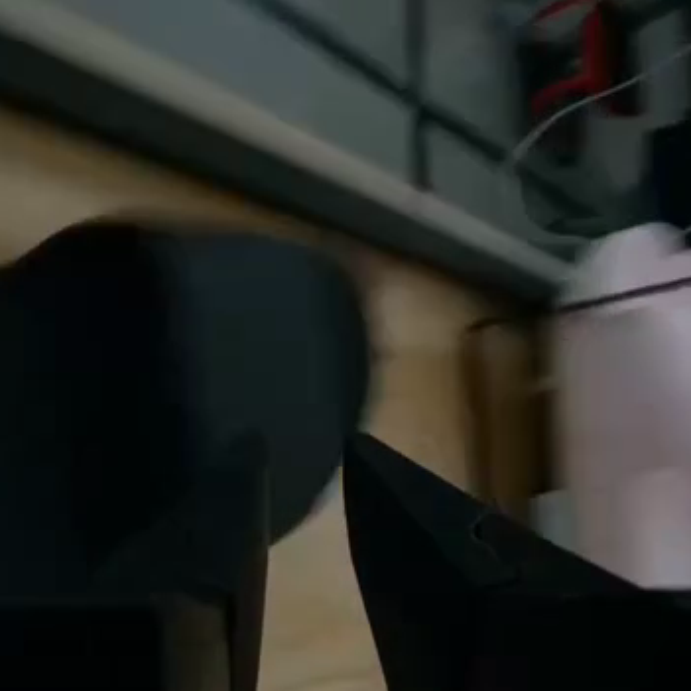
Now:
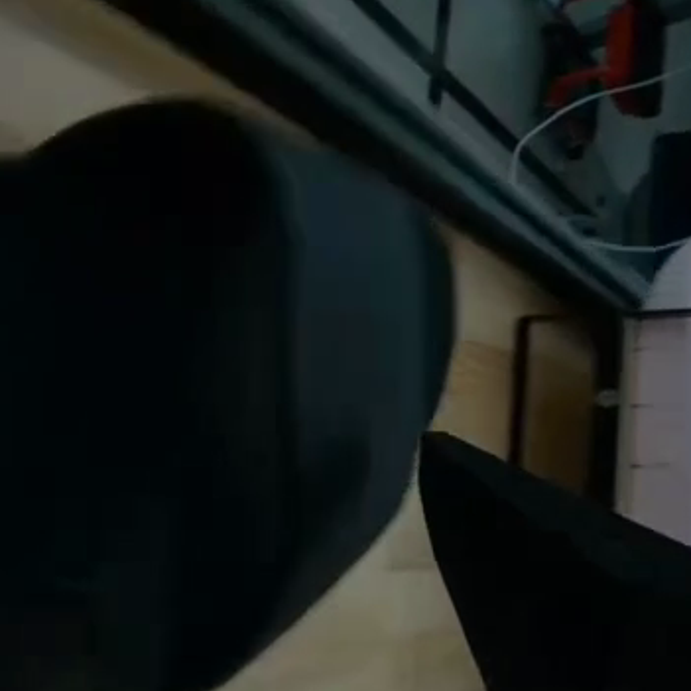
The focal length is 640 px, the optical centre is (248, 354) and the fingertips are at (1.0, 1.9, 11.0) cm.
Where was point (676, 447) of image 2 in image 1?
[603, 419]
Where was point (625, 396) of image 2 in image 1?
[556, 381]
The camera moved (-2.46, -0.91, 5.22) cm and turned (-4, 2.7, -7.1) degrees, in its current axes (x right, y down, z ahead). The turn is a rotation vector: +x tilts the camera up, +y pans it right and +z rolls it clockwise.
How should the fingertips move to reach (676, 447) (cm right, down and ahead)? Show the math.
In image 1: (603, 419)
Lens distortion: small
With the camera's turn undone = (603, 419) rotated by (4, -2.7, 7.1) degrees = (555, 413)
Parallax in x = 555 - 676 = -121 px
Pixels from centre = 555 - 248 = 307 px
Depth = (focal length * move right - pixels from centre * move ahead) / parallax = (640 * (-2.46) - 307 * 5.22) / (-121) = (-1574.4 - 1602.54) / (-121) = -3176.94 / (-121) = 26.3 cm
Right of the camera: about 17.9 cm
Down from the camera: about 3.9 cm
From the fingertips = (right, down, depth) - fingertips = (17.9, 3.9, 26.3) - (1.0, 1.9, 11.0) = (16.9, 2.0, 15.3) cm
Between the fingers? no
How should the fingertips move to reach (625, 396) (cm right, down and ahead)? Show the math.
In image 1: (556, 381)
Lens distortion: small
With the camera's turn undone = (556, 381) rotated by (4, -2.7, 7.1) degrees = (516, 371)
Parallax in x = 516 - 625 = -109 px
Pixels from centre = 516 - 248 = 268 px
Depth = (focal length * move right - pixels from centre * move ahead) / parallax = (640 * (-2.46) - 268 * 5.22) / (-109) = (-1574.4 - 1398.96) / (-109) = -2973.36 / (-109) = 27.3 cm
Right of the camera: about 16.3 cm
Down from the camera: about 1.8 cm
From the fingertips = (right, down, depth) - fingertips = (16.3, 1.8, 27.3) - (1.0, 1.9, 11.0) = (15.3, -0.1, 16.3) cm
Between the fingers? no
